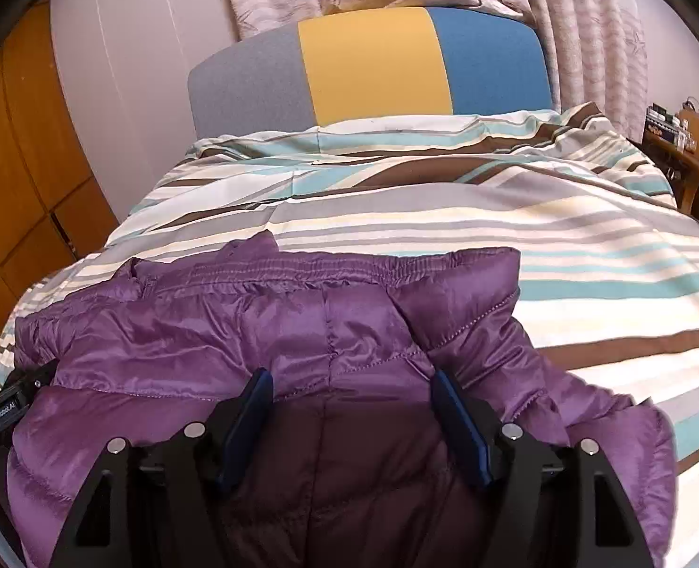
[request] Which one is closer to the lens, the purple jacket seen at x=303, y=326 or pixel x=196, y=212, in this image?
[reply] purple jacket seen at x=303, y=326
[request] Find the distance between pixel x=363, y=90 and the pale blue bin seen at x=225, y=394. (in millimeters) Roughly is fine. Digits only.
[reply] not in view
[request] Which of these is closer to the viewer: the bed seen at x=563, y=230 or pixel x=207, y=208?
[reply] bed seen at x=563, y=230
